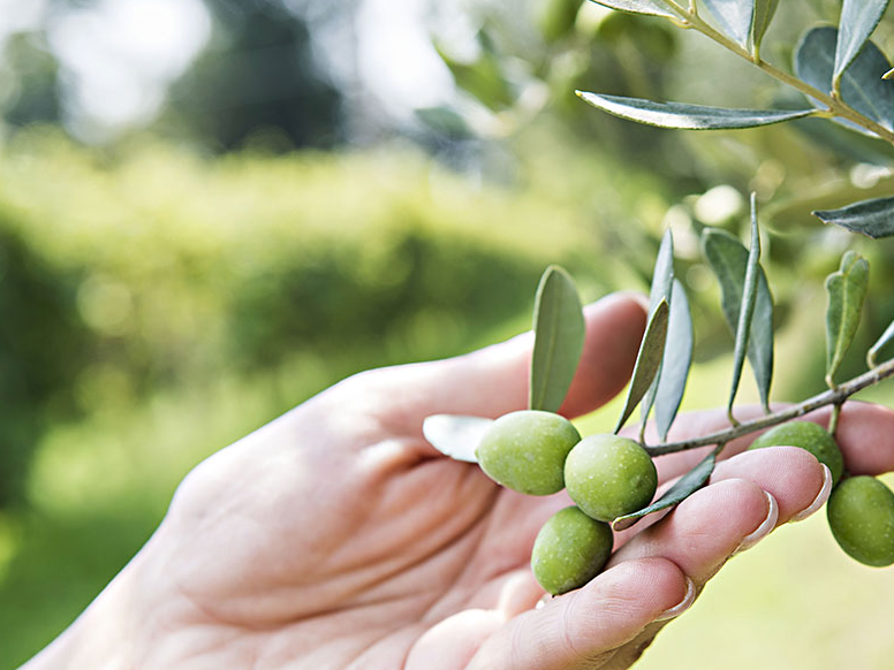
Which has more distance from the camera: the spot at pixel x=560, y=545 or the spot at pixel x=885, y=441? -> the spot at pixel x=885, y=441
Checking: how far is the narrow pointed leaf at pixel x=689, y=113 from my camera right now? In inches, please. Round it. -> about 11 in
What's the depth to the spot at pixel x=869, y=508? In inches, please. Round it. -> about 13 in
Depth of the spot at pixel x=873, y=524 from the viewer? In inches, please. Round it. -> about 13 in
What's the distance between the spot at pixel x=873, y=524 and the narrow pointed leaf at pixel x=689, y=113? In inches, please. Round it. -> about 4 in
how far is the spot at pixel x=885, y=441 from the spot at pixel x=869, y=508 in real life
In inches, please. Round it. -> about 2 in
